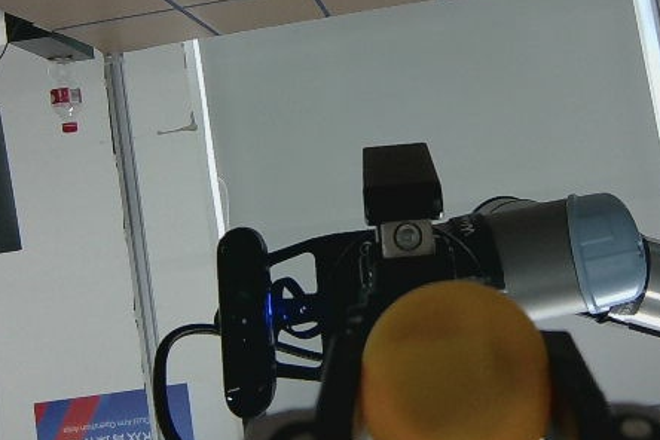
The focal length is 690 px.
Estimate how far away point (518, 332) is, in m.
0.140
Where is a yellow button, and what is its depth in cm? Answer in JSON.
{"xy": [454, 376], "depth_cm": 13.3}
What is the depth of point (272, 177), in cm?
263.2
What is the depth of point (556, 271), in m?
0.431
